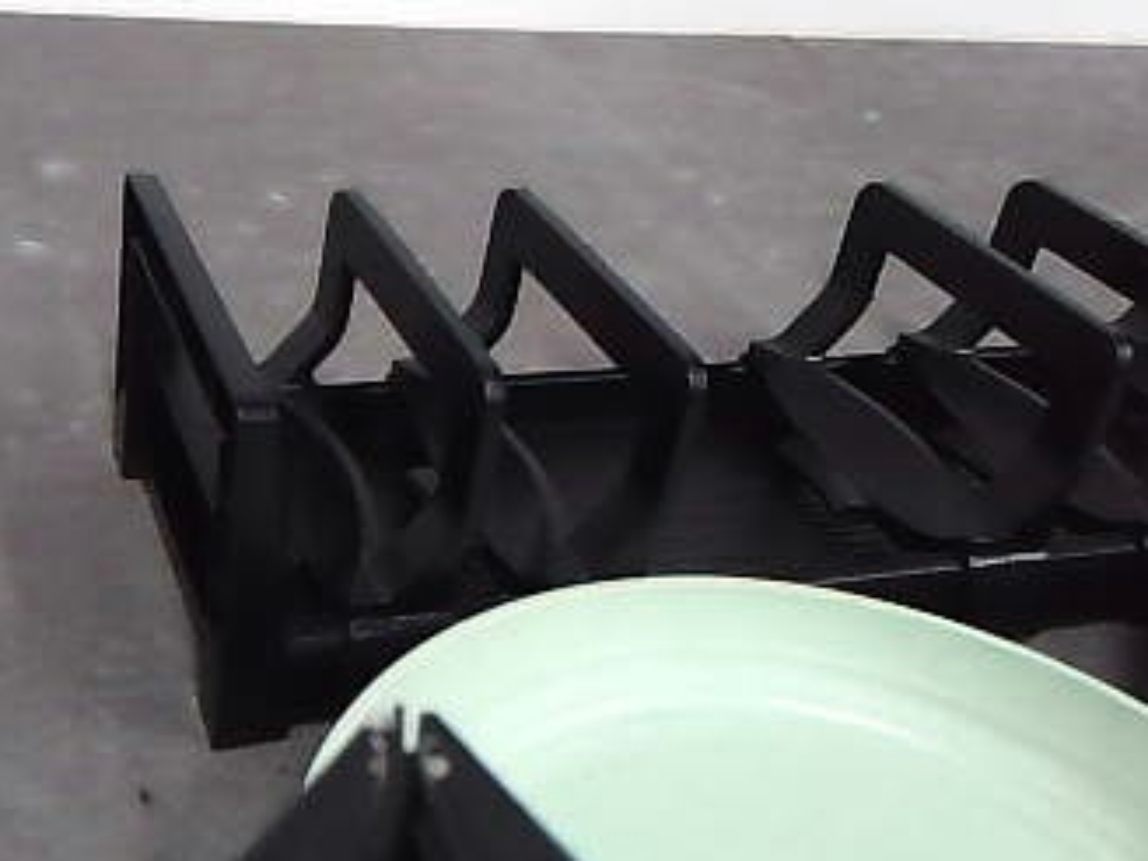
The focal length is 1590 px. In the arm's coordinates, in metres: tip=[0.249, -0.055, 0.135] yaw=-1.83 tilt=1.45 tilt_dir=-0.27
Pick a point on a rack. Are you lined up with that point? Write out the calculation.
Rack: pixel (1034, 463)
Spot straight below the gripper: below the picture
Gap right in the picture ≈ 0.162 m
Gap up in the picture ≈ 0.235 m
Picture right, in the arm's axes = (cos(yaw), sin(yaw)) = (cos(-1.83), sin(-1.83)) = (-0.256, -0.967)
Picture up, in the arm's axes = (-sin(yaw), cos(yaw)) = (0.967, -0.256)
Move = gap right * picture right + gap up * picture up = 0.162 * (-0.256, -0.967) + 0.235 * (0.967, -0.256) = (0.186, -0.217) m
New position = tip + move = (0.249, -0.055) + (0.186, -0.217) = (0.435, -0.272) m
Distance to move = sqrt(0.186^2 + (-0.217)^2) = 0.286 m
Lined up (within 0.02 m)? 0.286 >= 0.02, so no
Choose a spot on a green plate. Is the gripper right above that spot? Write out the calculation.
Green plate: pixel (943, 848)
Spot straight below the gripper: below the picture
Gap right in the picture ≈ 0.122 m
Gap up in the picture ≈ 0.140 m
Picture right, in the arm's axes = (cos(yaw), sin(yaw)) = (cos(-1.83), sin(-1.83)) = (-0.256, -0.967)
Picture up, in the arm's axes = (-sin(yaw), cos(yaw)) = (0.967, -0.256)
Move = gap right * picture right + gap up * picture up = 0.122 * (-0.256, -0.967) + 0.140 * (0.967, -0.256) = (0.104, -0.154) m
New position = tip + move = (0.249, -0.055) + (0.104, -0.154) = (0.353, -0.209) m
Distance to move = sqrt(0.104^2 + (-0.154)^2) = 0.186 m
Lined up (within 0.02 m)? 0.186 >= 0.02, so no
